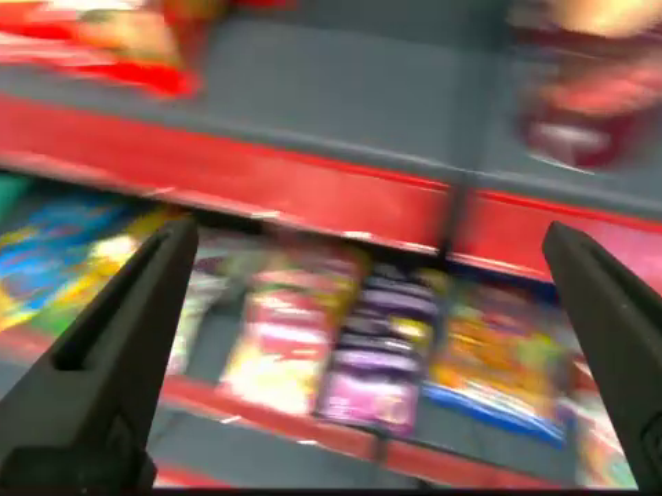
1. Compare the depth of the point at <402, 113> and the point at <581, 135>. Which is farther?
The point at <402, 113>.
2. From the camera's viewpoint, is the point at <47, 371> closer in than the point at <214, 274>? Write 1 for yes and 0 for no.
1
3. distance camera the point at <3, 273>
66 centimetres.
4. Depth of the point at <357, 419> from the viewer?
52 centimetres.
